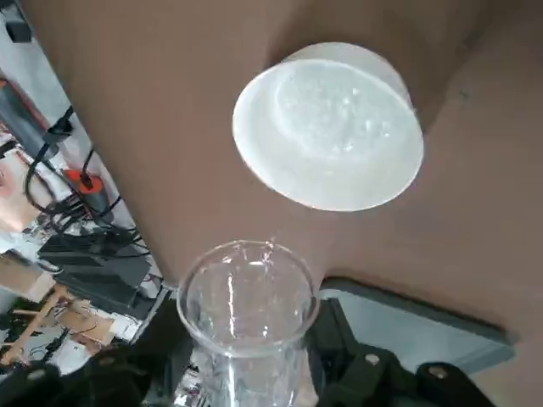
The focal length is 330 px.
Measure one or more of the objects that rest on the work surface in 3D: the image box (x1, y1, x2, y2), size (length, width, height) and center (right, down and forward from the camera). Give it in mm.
- white plastic bowl: [232, 42, 423, 211]; [114, 114, 48]; [38, -51, 218] mm

